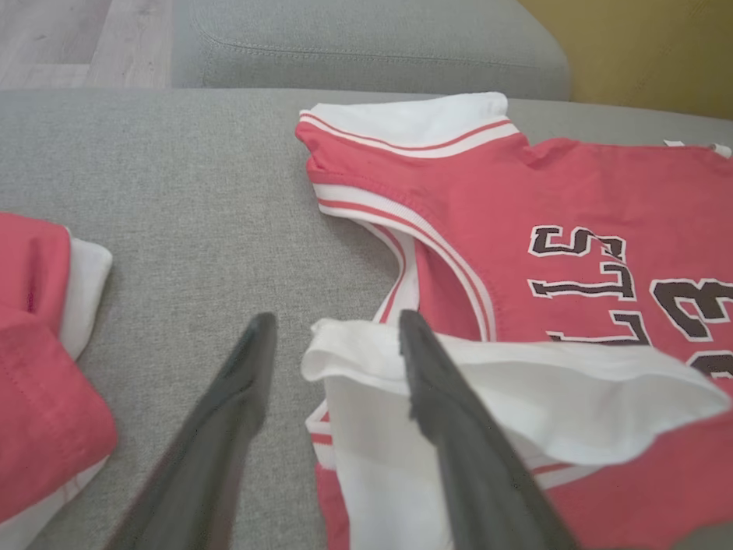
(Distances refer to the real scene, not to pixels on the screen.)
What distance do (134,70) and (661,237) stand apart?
3.717 ft

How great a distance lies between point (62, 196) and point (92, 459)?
0.499 ft

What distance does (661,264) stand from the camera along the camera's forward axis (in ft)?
0.799

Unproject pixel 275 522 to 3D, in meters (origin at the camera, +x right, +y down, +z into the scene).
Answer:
(-0.032, 0.088, 0.128)

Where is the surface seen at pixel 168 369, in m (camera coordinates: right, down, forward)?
(-0.082, 0.039, 0.149)

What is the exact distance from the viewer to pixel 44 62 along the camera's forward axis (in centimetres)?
86.3

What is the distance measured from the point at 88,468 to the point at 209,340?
0.063 meters

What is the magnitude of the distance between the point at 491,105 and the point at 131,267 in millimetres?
263

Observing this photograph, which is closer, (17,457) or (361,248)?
(17,457)

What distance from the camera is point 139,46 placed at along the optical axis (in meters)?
0.990

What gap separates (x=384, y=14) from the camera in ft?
1.588

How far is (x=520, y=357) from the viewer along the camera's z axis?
12.6 centimetres

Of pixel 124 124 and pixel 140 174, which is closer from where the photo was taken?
pixel 140 174

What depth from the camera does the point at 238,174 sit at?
22.8 cm

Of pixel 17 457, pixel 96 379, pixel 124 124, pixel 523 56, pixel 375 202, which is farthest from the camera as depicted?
pixel 523 56

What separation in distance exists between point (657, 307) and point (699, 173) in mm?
177

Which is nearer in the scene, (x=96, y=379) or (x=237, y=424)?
(x=237, y=424)

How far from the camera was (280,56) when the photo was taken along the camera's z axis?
43.0cm

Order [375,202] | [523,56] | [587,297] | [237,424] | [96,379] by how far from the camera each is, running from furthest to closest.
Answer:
[523,56], [587,297], [375,202], [96,379], [237,424]

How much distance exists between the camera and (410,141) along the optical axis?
0.265 metres

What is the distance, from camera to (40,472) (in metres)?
0.099

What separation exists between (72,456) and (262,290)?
0.097 metres

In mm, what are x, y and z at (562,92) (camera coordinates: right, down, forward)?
(291, -273, 593)
